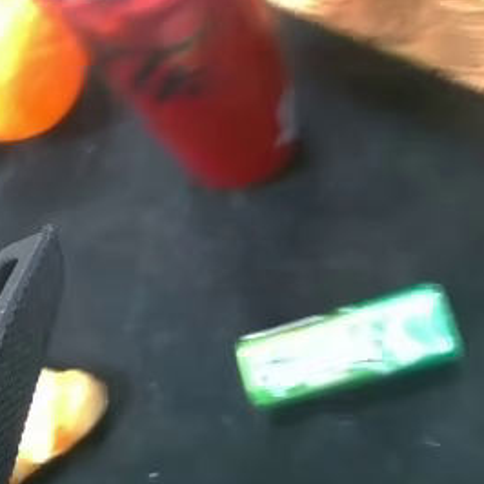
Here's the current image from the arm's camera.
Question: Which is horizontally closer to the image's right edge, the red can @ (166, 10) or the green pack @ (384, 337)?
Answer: the green pack

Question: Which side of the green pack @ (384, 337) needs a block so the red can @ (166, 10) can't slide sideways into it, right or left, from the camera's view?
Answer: left

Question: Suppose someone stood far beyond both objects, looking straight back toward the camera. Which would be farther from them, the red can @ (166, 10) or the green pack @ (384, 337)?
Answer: the red can

